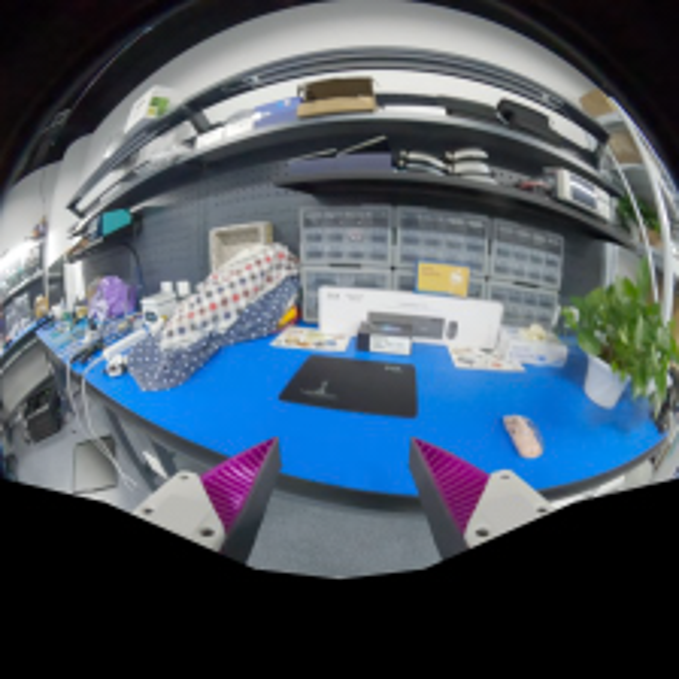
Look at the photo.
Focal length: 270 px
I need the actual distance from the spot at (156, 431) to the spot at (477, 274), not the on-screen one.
89.9 cm
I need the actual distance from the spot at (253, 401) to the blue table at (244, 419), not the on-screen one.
5.6 cm
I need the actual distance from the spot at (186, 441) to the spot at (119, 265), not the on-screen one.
169.8 cm
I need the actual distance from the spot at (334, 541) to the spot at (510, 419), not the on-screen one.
92.4 cm
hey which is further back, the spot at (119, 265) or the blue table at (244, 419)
The spot at (119, 265) lies farther out.
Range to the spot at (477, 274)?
Around 69.7 cm.
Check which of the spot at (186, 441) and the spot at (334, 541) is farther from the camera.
The spot at (334, 541) is further.
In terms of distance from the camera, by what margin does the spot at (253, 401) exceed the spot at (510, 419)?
Roughly 9.2 cm farther from the camera.
